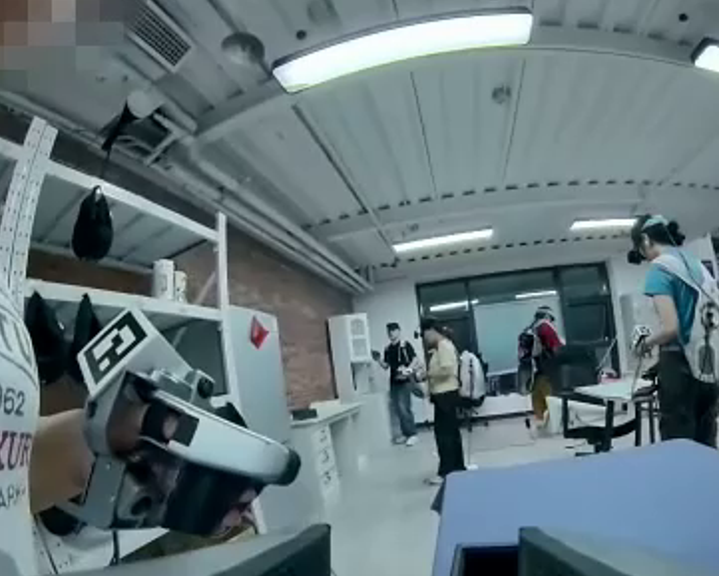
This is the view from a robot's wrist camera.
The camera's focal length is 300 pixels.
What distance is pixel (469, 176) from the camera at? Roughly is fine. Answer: 2.87 m
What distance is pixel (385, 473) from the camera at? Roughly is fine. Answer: 2.51 m
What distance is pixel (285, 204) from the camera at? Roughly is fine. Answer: 3.14 m
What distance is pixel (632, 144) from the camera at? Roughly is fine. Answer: 2.12 m
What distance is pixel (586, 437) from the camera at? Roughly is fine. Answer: 1.55 m
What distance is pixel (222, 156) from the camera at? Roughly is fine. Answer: 2.31 m
